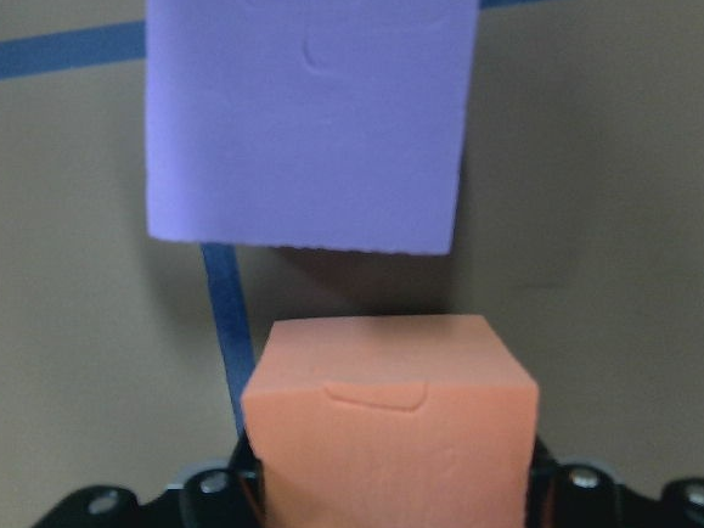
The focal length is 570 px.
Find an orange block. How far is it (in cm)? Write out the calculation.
Pixel: (390, 426)
Edges: (253, 447), (531, 447)
Size in the image = 531 - 253 = 278 px
True size ~ 5.4 cm
Distance from the camera = focal length * true size / size in the image = 570 * 5.4 / 278 = 11.1 cm
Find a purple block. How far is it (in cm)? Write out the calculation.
Pixel: (307, 113)
Edges: (146, 120), (463, 124)
Size in the image = sqrt((463 - 146)**2 + (124 - 120)**2) = 317 px
True size ~ 5.9 cm
Distance from the camera = focal length * true size / size in the image = 570 * 5.9 / 317 = 10.6 cm
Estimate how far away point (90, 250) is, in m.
0.17
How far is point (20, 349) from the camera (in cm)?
18.0
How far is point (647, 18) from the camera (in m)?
0.16
